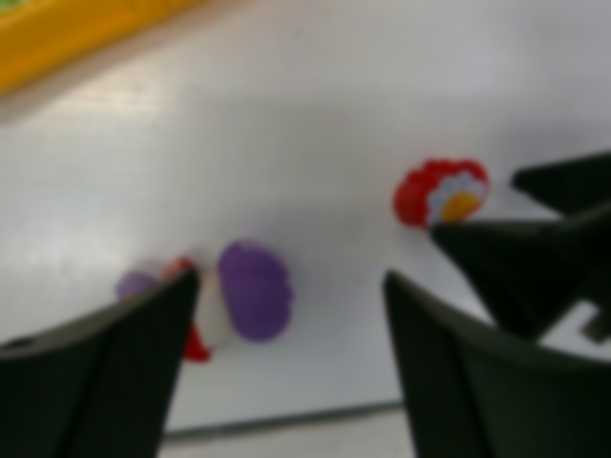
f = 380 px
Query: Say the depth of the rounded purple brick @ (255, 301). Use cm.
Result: 23.6 cm
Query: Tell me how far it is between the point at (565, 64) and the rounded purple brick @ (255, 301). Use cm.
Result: 31.4 cm
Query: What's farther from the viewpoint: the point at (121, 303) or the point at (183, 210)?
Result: the point at (183, 210)
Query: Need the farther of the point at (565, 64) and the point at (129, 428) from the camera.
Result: the point at (565, 64)
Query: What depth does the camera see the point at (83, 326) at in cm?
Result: 8.6 cm
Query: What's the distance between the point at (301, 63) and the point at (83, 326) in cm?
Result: 21.7 cm
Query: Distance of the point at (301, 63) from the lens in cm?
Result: 25.0 cm
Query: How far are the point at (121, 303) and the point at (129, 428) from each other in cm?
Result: 3.2 cm
